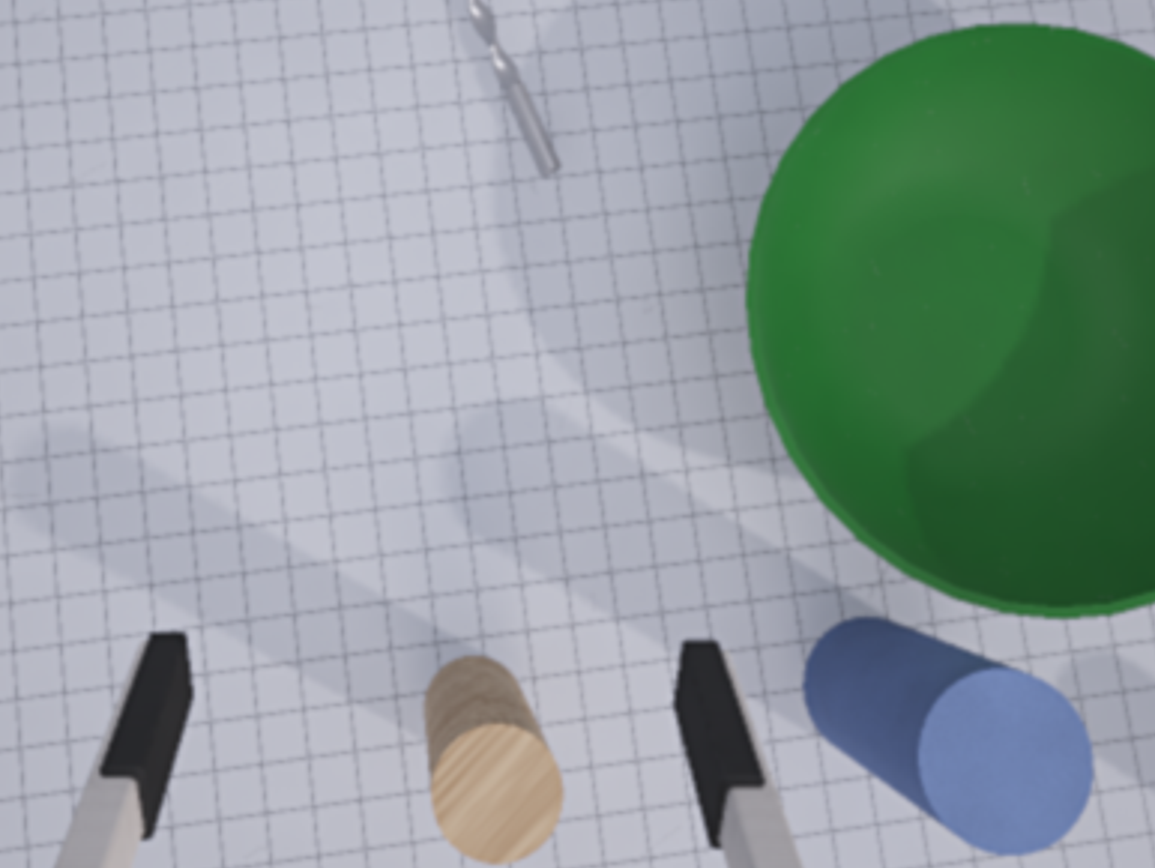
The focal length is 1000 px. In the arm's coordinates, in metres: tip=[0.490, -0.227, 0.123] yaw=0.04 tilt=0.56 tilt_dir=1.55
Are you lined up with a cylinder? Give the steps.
Cylinder: pixel (489, 764)
Where the gripper would land: (416, 545)
Offset right in the image: about 0.014 m
Offset up in the image: about -0.039 m
Image right, in the arm's axes = (cos(yaw), sin(yaw)) = (cos(0.04), sin(0.04)) = (0.999, 0.040)
Image up, in the arm's axes = (-sin(yaw), cos(yaw)) = (-0.040, 0.999)
Move = offset right * image right + offset up * image up = 0.014 * (0.999, 0.040) + (-0.039) * (-0.040, 0.999) = (0.016, -0.038) m
Goal = tip + move = (0.490, -0.227) + (0.016, -0.038) = (0.506, -0.265) m
Distance to move = sqrt(0.016^2 + (-0.038)^2) = 0.041 m
Lined up (within 0.02 m)? 0.041 >= 0.02, so no
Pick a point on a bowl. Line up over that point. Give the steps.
Bowl: pixel (997, 318)
Where the gripper would land: (416, 545)
Offset right in the image: about 0.169 m
Offset up in the image: about 0.066 m
Image right, in the arm's axes = (cos(yaw), sin(yaw)) = (cos(0.04), sin(0.04)) = (0.999, 0.040)
Image up, in the arm's axes = (-sin(yaw), cos(yaw)) = (-0.040, 0.999)
Move = offset right * image right + offset up * image up = 0.169 * (0.999, 0.040) + 0.066 * (-0.040, 0.999) = (0.166, 0.073) m
Goal = tip + move = (0.490, -0.227) + (0.166, 0.073) = (0.656, -0.154) m
Distance to move = sqrt(0.166^2 + 0.073^2) = 0.181 m
Lined up before the move (within 0.02 m)? 0.181 >= 0.02, so no
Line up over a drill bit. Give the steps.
Drill bit: pixel (513, 85)
Where the gripper would land: (416, 545)
Offset right in the image: about 0.026 m
Offset up in the image: about 0.133 m
Image right, in the arm's axes = (cos(yaw), sin(yaw)) = (cos(0.04), sin(0.04)) = (0.999, 0.040)
Image up, in the arm's axes = (-sin(yaw), cos(yaw)) = (-0.040, 0.999)
Move = offset right * image right + offset up * image up = 0.026 * (0.999, 0.040) + 0.133 * (-0.040, 0.999) = (0.021, 0.134) m
Goal = tip + move = (0.490, -0.227) + (0.021, 0.134) = (0.511, -0.093) m
Distance to move = sqrt(0.021^2 + 0.134^2) = 0.136 m
Lined up before the move (within 0.02 m)? 0.136 >= 0.02, so no
